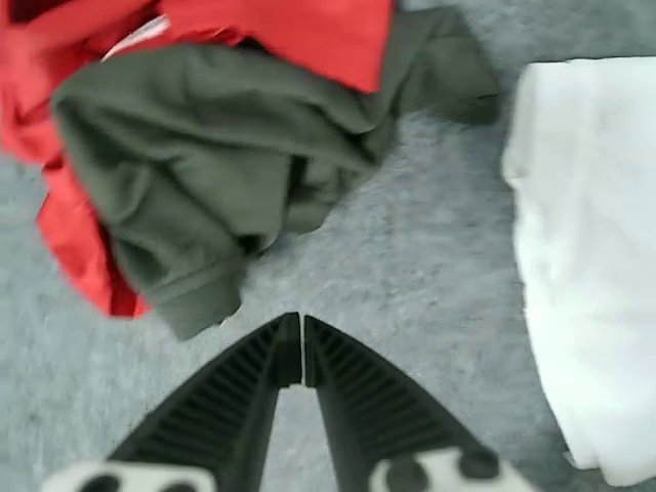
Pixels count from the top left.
Checking: how far is the spot at (178,367) from my camera right now? Reply in plain English.
The camera is 11.3in from the spot at (178,367).
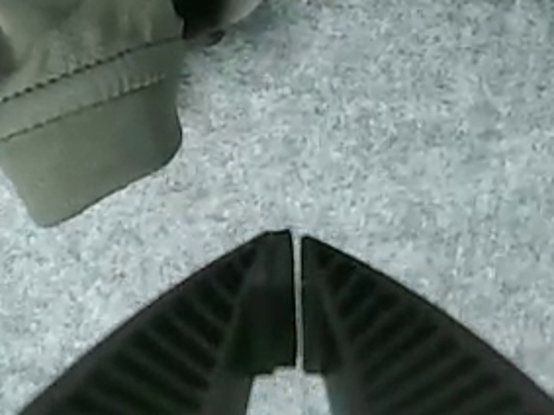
Checking: how far is the spot at (106,288) from my camera right now? Reply in plain English.
The camera is 10.4in from the spot at (106,288).
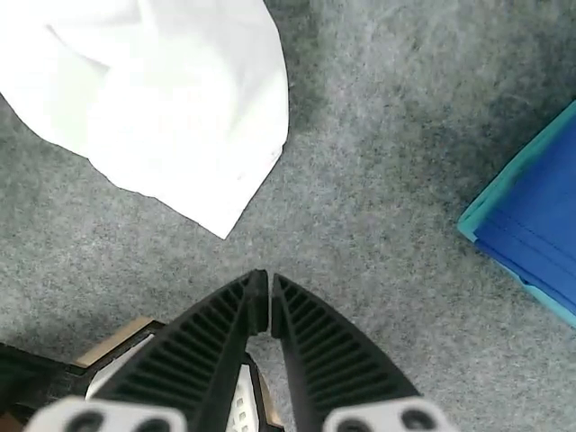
Checking: how far is the spot at (8,86) from my camera right now? Reply in plain English.
The camera is 7.9in from the spot at (8,86).
